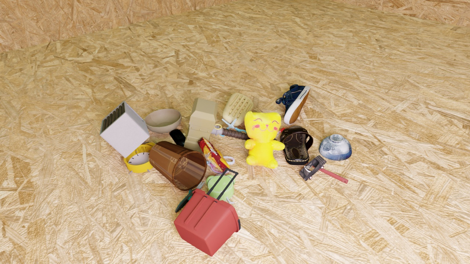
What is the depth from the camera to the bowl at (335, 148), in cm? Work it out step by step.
Opposite edges: (318, 148), (351, 148)
Real span across the view ~ 11.6 cm
Span in pixels = 351 - 318 = 33 px
Focal length ~ 340 px
Distance = focal length * real span / span in pixels = 340 * 11.6 / 33 = 119.5 cm
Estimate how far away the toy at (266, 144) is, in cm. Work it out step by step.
Opposite edges: (264, 112), (264, 167)
Real span across the view ~ 18.5 cm
Span in pixels = 167 - 112 = 55 px
Distance = focal length * real span / span in pixels = 340 * 18.5 / 55 = 114.4 cm
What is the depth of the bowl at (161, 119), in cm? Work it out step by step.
Opposite edges: (144, 120), (181, 117)
Real span across the view ~ 15.2 cm
Span in pixels = sqrt((181 - 144)**2 + (120 - 117)**2) = 37 px
Distance = focal length * real span / span in pixels = 340 * 15.2 / 37 = 139.7 cm
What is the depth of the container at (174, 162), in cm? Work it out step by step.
Opposite edges: (149, 157), (204, 175)
Real span across the view ~ 19.3 cm
Span in pixels = sqrt((204 - 149)**2 + (175 - 157)**2) = 58 px
Distance = focal length * real span / span in pixels = 340 * 19.3 / 58 = 113.1 cm
